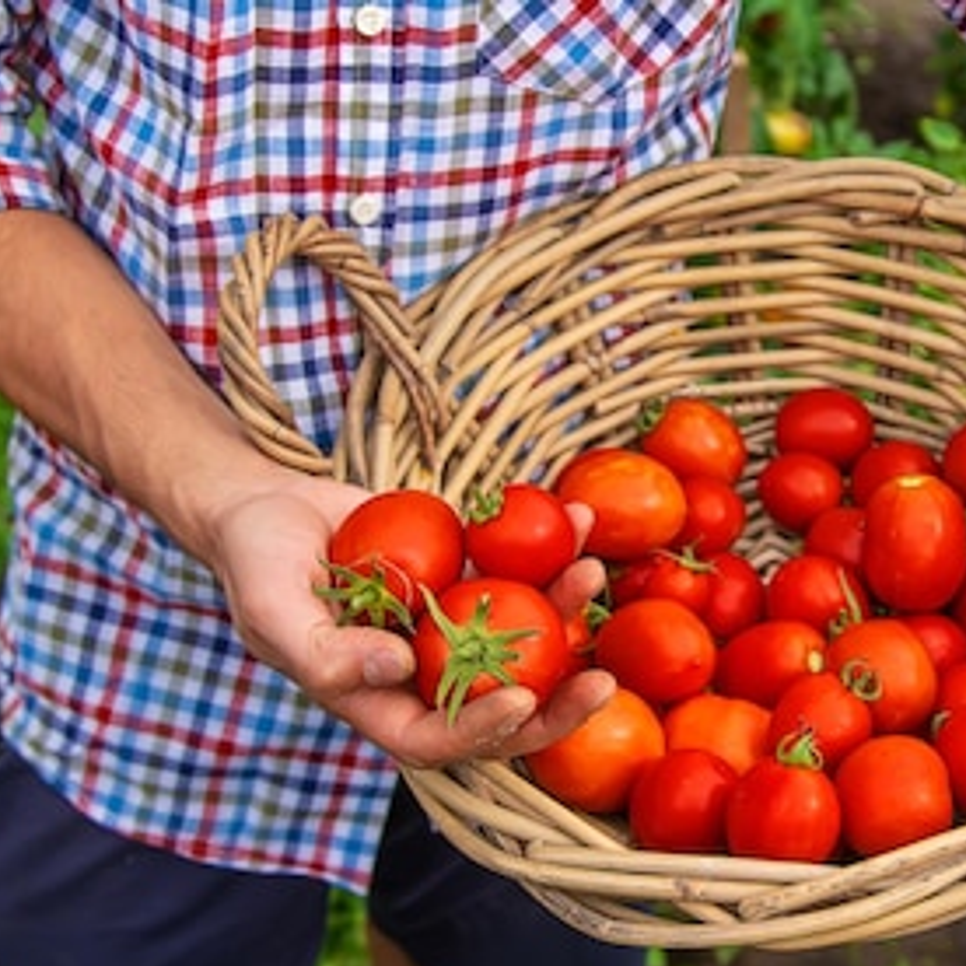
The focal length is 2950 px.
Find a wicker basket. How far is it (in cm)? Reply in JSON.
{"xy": [925, 369], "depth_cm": 140.6}
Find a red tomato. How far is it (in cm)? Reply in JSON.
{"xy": [488, 642], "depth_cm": 108.8}
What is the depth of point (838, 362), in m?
1.425
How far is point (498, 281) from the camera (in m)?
1.286
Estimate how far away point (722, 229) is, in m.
1.361
